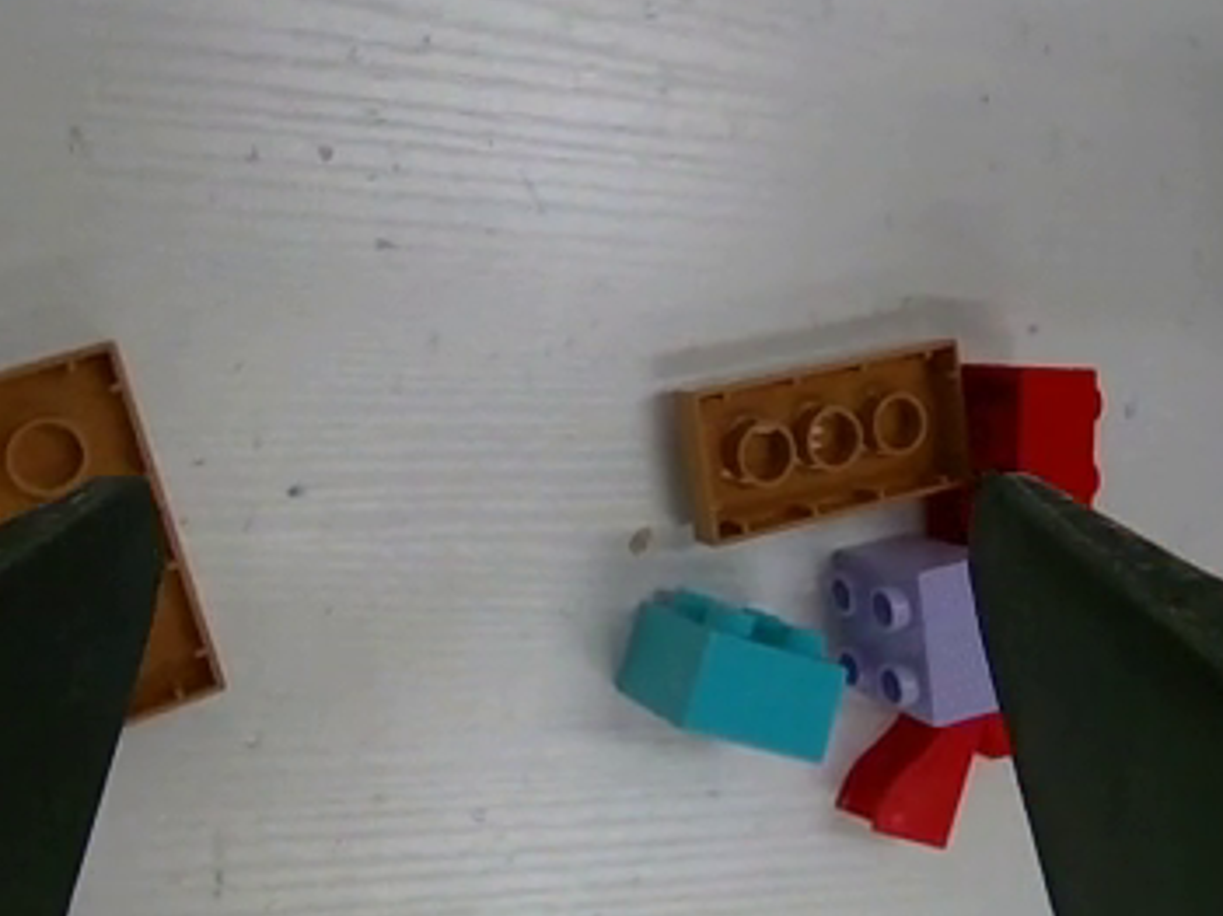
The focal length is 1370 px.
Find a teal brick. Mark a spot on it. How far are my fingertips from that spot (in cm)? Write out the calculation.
Where the fingertips would meet: pixel (553, 504), depth ≈ 14.9 cm
Teal brick: pixel (725, 669), depth ≈ 25.2 cm
Forward = object depth - fingertip depth = 25.2 - 14.9 = 10.3 cm
Right of the fingertips ≈ 2.8 cm
Down from the fingertips ≈ 4.2 cm
Total distance = √(forward² + right² + down²) = √(10.3² + 2.8² + 4.2²) = 11.5 cm
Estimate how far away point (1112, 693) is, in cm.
10.9
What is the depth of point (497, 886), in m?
0.270
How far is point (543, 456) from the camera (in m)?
0.271
